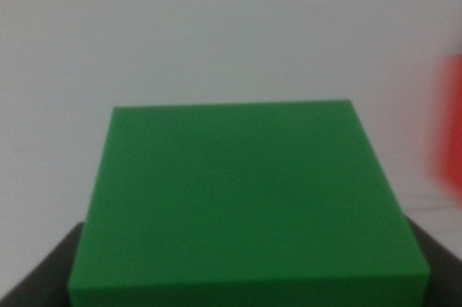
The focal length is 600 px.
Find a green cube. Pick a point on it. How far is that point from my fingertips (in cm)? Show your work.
Where the fingertips would meet: at (252, 259), depth ≈ 11.9 cm
Green cube: at (248, 252), depth ≈ 9.1 cm
Forward = object depth − fingertip depth = 9.1 − 11.9 = -2.8 cm
Right of the fingertips ≈ -0.1 cm
Down from the fingertips ≈ -0.8 cm
Distance = √(forward² + right² + down²) = √((-2.8)² + (-0.1)² + (-0.8)²) = 2.9 cm
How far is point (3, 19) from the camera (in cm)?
21.9
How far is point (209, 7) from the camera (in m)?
0.22
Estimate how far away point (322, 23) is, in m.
0.23
